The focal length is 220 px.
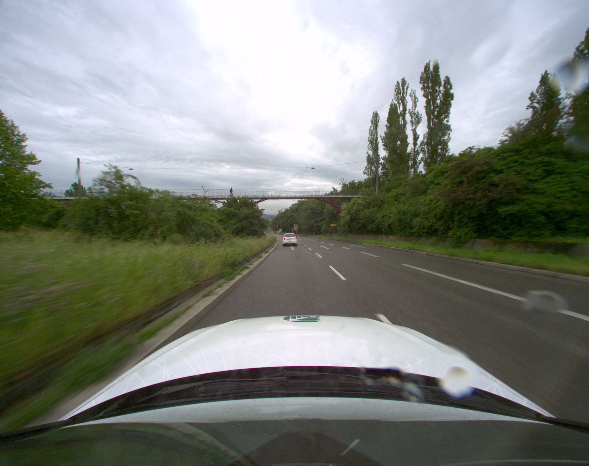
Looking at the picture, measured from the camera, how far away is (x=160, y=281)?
4319 millimetres

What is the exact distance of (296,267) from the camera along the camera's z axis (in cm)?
972

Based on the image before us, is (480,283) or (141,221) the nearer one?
(480,283)

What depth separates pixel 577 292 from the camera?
5118 millimetres

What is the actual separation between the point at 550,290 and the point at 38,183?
131 feet

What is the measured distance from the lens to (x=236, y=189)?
3953 cm

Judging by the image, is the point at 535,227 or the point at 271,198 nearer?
the point at 535,227

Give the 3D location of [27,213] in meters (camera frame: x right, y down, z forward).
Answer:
(-28.18, -1.88, 22.90)

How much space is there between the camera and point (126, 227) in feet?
32.5

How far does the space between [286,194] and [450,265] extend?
37419 mm

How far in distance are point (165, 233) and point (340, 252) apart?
11.3m

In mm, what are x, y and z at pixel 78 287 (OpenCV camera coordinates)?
(-3077, 776, 3080)

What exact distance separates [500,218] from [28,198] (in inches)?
1575

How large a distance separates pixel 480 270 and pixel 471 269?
0.92 feet

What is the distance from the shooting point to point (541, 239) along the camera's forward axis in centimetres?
963

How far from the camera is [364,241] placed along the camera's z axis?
25.4 metres

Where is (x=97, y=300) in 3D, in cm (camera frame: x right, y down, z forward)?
(-271, 92, 297)

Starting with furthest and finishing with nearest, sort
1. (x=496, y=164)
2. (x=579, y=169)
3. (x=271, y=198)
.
(x=271, y=198), (x=496, y=164), (x=579, y=169)

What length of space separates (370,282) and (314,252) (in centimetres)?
1012

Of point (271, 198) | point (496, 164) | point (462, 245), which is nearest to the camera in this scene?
point (496, 164)

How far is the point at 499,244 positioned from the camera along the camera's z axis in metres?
11.2

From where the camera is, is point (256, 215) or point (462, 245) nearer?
point (462, 245)

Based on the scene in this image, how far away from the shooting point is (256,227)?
72.2 feet
